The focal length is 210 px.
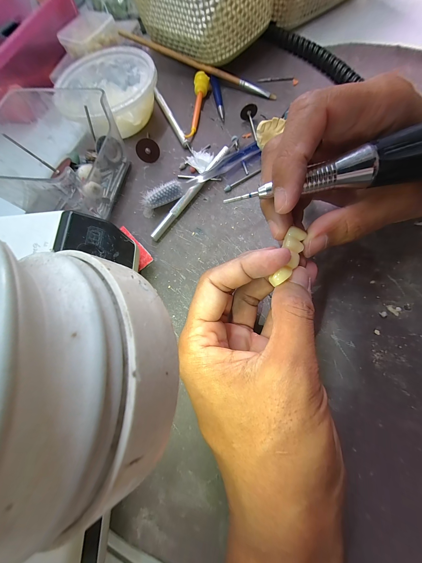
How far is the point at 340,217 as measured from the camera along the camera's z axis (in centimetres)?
11.0

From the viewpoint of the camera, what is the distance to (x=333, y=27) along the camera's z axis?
26.9 centimetres

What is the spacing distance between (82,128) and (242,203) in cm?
17.4

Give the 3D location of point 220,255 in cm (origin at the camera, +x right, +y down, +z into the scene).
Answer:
(0.8, -2.3, 18.3)

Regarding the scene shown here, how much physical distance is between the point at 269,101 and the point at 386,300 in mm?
239

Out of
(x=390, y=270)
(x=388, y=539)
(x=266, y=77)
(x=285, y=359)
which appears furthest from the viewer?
(x=266, y=77)

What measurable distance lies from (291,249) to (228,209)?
9.9 centimetres

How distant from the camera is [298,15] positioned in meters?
0.263

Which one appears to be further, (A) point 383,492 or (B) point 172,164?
(B) point 172,164

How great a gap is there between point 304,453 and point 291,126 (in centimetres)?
13.0

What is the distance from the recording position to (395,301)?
0.510 ft

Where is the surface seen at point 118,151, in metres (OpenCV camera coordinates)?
(-0.092, -0.129, 0.212)

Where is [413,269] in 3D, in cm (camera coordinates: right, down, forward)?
(15.3, -0.9, 16.2)

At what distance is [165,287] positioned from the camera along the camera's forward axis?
17.8cm

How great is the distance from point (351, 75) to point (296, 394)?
311 mm

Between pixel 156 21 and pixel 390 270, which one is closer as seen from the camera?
pixel 390 270

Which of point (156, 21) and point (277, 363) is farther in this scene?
point (156, 21)

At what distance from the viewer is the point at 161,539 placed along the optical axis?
0.407 ft

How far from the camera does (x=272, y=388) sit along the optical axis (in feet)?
0.274

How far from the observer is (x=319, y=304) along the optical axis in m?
0.161

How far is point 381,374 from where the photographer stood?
0.142 metres

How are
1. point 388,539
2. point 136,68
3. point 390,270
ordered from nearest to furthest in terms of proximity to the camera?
point 388,539 → point 390,270 → point 136,68

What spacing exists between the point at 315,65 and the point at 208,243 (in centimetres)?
25.4
